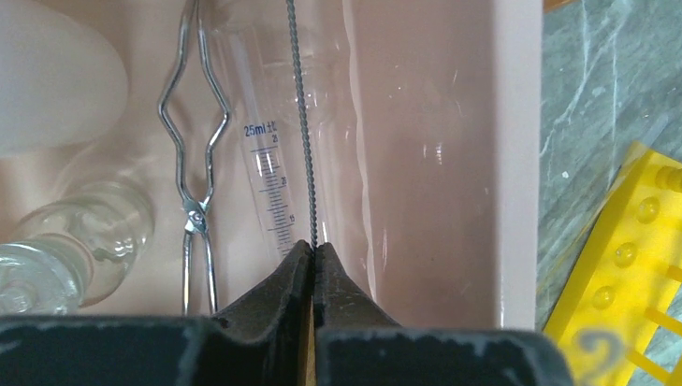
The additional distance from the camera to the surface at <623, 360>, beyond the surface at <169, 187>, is 7.1 centimetres.
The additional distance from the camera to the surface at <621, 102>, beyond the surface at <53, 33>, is 12.0 centimetres.
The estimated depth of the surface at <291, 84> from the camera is 21.3 centimetres.
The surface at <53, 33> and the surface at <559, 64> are 25.4 centimetres apart.
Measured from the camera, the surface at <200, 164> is 21.3 centimetres away.
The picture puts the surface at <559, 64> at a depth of 24.3 centimetres.
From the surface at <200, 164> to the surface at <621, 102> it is 25.8 centimetres.
